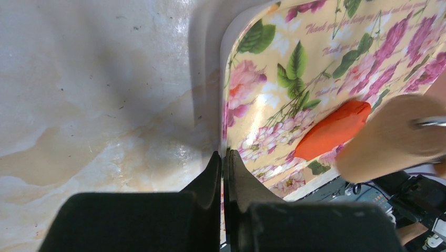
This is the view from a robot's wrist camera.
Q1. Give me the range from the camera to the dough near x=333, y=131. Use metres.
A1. 0.206

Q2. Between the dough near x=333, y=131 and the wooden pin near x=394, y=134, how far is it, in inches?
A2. 2.0

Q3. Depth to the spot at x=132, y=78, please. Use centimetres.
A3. 8.9

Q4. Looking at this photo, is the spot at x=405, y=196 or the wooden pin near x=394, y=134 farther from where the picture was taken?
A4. spot at x=405, y=196

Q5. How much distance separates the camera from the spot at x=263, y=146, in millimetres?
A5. 175

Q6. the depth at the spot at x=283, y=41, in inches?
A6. 4.5

